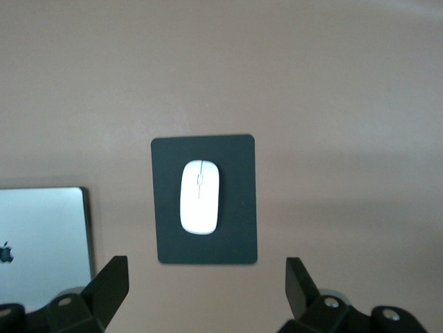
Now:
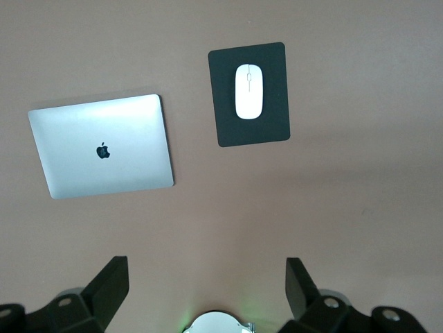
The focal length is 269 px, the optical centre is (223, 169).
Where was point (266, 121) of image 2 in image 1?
[223, 238]
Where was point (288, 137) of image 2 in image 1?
[254, 261]
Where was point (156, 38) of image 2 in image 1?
[86, 116]
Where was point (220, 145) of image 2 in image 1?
[160, 261]
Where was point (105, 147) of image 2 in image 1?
[8, 249]
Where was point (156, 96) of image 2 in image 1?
[79, 189]
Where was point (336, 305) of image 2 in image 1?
on the gripper
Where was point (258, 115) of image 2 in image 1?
[211, 230]
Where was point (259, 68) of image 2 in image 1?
[215, 167]
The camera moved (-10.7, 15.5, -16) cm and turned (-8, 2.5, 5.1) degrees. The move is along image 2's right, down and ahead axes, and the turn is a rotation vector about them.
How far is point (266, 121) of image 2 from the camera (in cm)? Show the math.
Same point in image 1: (223, 238)
Lens distortion: small
Corrected for the turn = (223, 238) rotated by (8, -2.5, -5.1) degrees = (216, 199)
Parallax in y = 199 - 121 = 78 px
Pixels from centre = 199 - 169 = 30 px
Depth = (focal length × move down - pixels from centre × move ahead) / parallax = (269 × 15.5 - 30 × (-16)) / 78 = (4169.5 - (-480)) / 78 = 4649.5 / 78 = 59.6 cm
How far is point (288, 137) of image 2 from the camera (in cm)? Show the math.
Same point in image 1: (254, 261)
Lens distortion: small
Corrected for the turn = (254, 261) rotated by (8, -2.5, -5.1) degrees = (247, 218)
Parallax in y = 218 - 137 = 81 px
Pixels from centre = 218 - 169 = 49 px
Depth = (focal length × move down - pixels from centre × move ahead) / parallax = (269 × 15.5 - 49 × (-16)) / 81 = (4169.5 - (-784)) / 81 = 4953.5 / 81 = 61.2 cm
